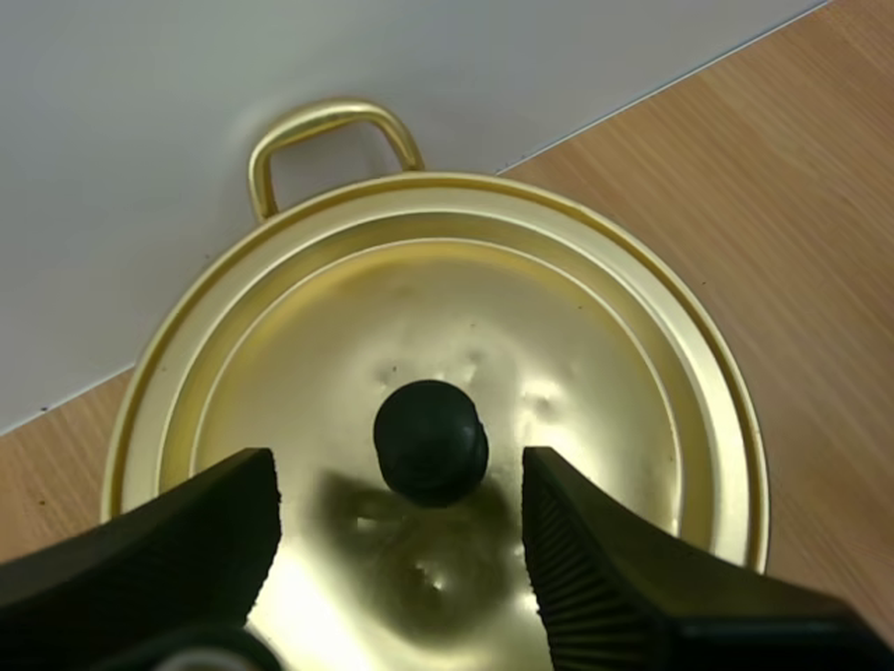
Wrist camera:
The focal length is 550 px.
> To place a cup beside the looped gold handle on the side away from the lid, should it go right or left of the looped gold handle in the image? Format: JSON
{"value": "left"}
> If x runs from the photo's left edge rightward, is the lid's x minus the looped gold handle's x positive? Format: JSON
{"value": "yes"}
